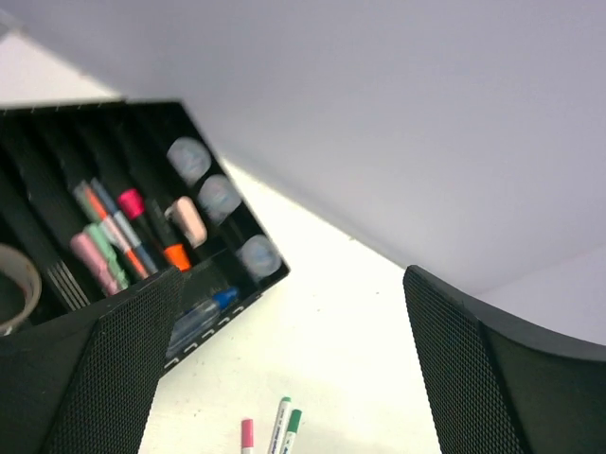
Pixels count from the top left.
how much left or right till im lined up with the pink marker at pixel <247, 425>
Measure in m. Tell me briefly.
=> Probably 0.066 metres to the left.
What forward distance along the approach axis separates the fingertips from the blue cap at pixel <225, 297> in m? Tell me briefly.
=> About 0.178 metres along the axis.
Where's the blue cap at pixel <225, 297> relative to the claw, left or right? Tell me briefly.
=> Left.
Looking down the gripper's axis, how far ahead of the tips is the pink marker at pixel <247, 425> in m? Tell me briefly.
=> 0.039 metres more.
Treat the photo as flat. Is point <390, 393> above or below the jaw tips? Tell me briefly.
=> In the photo, point <390, 393> is below the jaw tips.
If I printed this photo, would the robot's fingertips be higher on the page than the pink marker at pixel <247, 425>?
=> Yes.
